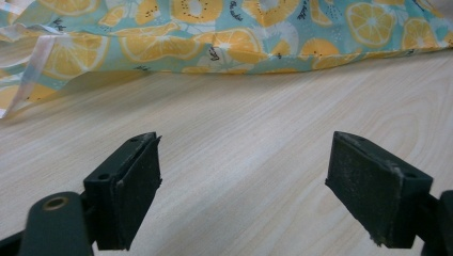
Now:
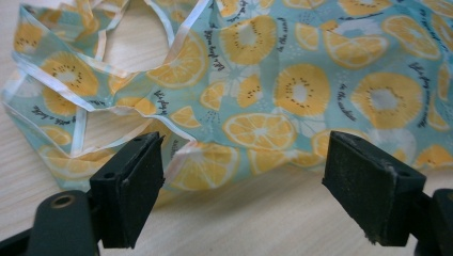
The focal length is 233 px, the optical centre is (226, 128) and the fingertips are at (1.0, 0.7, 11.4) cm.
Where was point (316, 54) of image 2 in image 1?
out of view
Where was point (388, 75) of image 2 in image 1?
out of view
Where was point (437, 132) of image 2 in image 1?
[321, 27]
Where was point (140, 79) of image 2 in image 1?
[35, 8]
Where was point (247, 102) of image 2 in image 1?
[144, 20]
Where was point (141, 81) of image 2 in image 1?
[37, 10]
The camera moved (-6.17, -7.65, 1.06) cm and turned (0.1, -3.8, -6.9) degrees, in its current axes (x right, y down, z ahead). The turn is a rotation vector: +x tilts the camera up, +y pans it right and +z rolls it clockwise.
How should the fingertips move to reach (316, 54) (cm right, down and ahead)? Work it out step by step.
In image 1: out of view, so can't triangulate
Estimated depth ≈ 20.3 cm
Right of the camera = (x - centre x) · depth / focal length = (316 - 226) · 20.3 / 233 = 7.8 cm
Down from the camera = (y - centre y) · depth / focal length = (54 - 128) · 20.3 / 233 = -6.4 cm
Offset = (right, down, depth) - fingertips = (7.8, -6.4, 20.3) - (1.0, 0.7, 11.4) = (6.8, -7.1, 8.9) cm
If I closed now, would that point be between the fingertips? no
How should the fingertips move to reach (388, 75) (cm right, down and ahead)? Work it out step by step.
In image 1: out of view, so can't triangulate
Estimated depth ≈ 20.2 cm
Right of the camera ≈ 14.2 cm
Down from the camera ≈ -4.7 cm
Offset = (right, down, depth) - fingertips = (14.2, -4.7, 20.2) - (1.0, 0.7, 11.4) = (13.2, -5.4, 8.8) cm
If I closed now, would that point be between the fingertips? no
